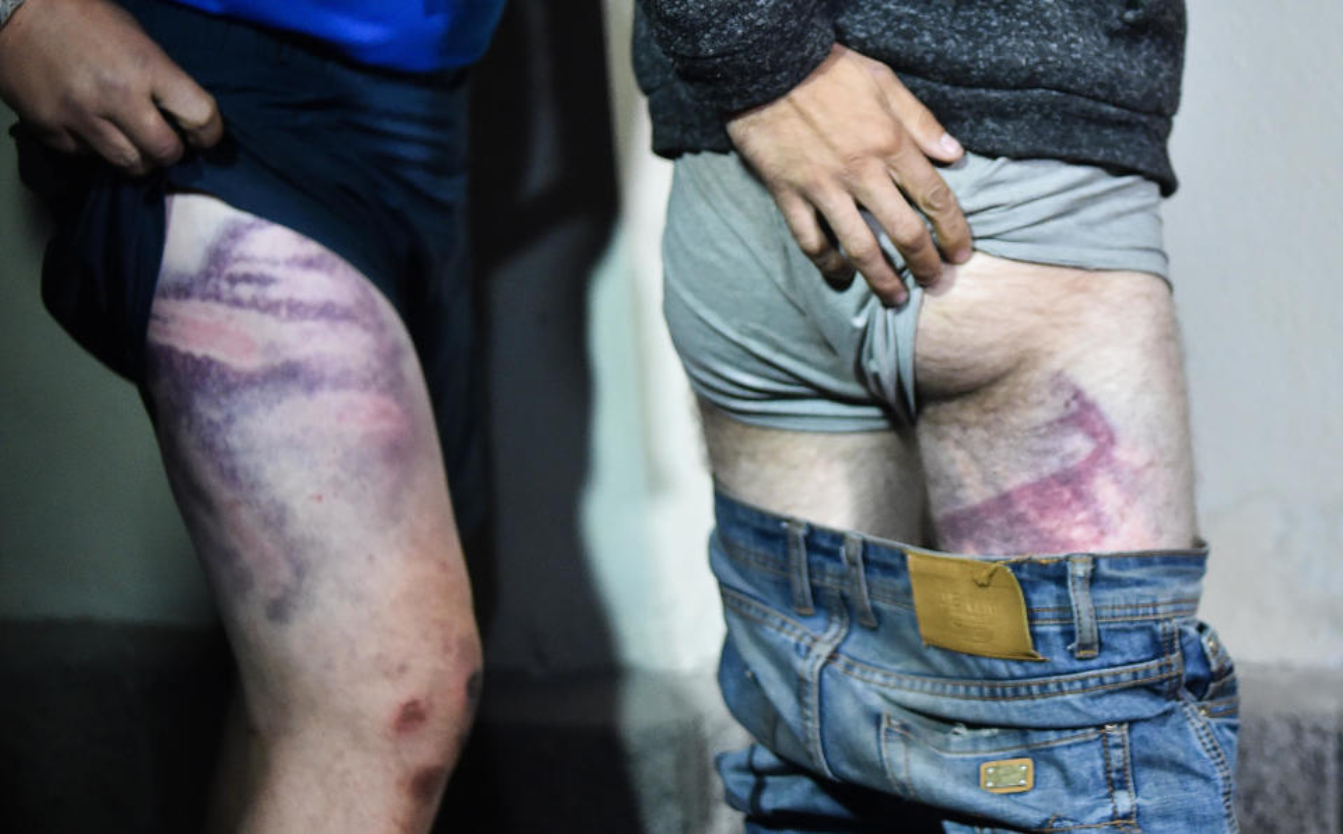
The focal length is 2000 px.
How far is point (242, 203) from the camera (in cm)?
131.4
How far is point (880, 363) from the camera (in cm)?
121.3
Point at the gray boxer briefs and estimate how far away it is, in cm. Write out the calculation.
Position in the image: (848, 329)
Opposite edges: (672, 333), (1159, 207)
Size in pixels = sqrt((1159 - 672)^2 + (333 - 207)^2) = 503 px
Physical size: about 31.7 cm
Distance = focal length * physical size / size in pixels = 2000 * 31.7 / 503 = 126.0 cm
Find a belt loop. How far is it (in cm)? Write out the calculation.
Position in the image: (1083, 605)
Opposite edges: (1077, 553), (1087, 656)
Size in pixels = sqrt((1087 - 1077)^2 + (656 - 553)^2) = 103 px
Physical size: about 6.1 cm
Distance = focal length * physical size / size in pixels = 2000 * 6.1 / 103 = 118.4 cm
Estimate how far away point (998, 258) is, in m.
1.18
